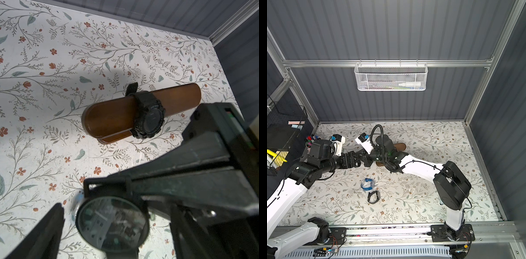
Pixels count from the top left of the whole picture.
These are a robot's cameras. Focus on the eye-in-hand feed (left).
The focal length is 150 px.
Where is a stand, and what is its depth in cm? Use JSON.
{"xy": [108, 117], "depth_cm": 19.8}
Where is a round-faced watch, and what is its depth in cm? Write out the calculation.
Position in the image: (112, 223)
Edge pixels: (81, 205), (146, 238)
Apparent size = sqrt((146 - 81)**2 + (238 - 205)**2) = 73 px
True size ~ 3.9 cm
Depth = focal length * true size / apparent size = 150 * 3.9 / 73 = 8.0 cm
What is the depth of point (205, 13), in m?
0.61
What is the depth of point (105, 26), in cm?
46.4
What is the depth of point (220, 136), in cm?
9.8
